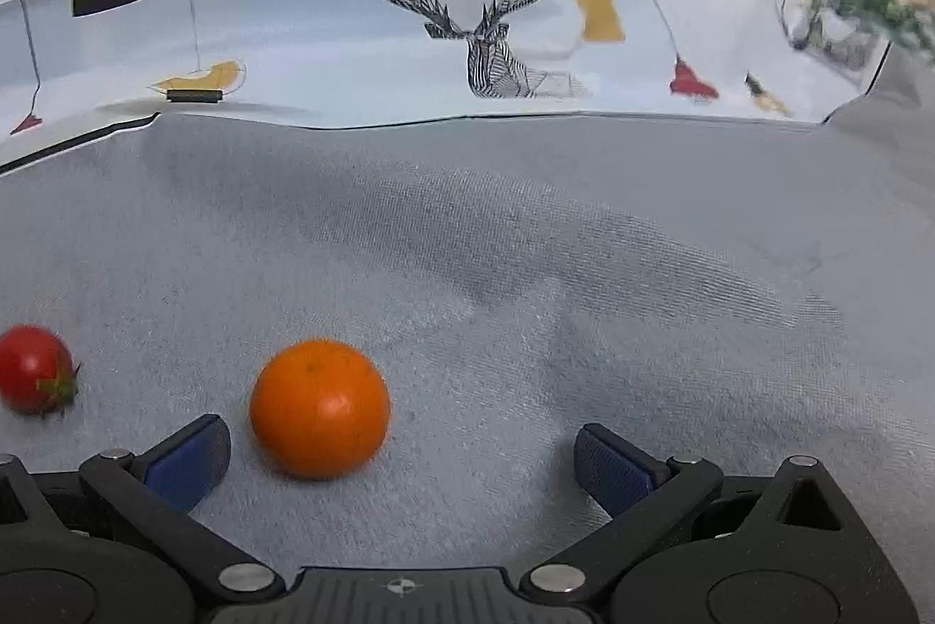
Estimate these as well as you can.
how far away is the red fruit at (33, 373) from the camera in this shot Around 136 millimeters.
The orange at (320, 398) less wide than 20 millimeters? No.
How far away does the orange at (320, 398) sit from the point where this was shot? Estimated at 126 millimeters.
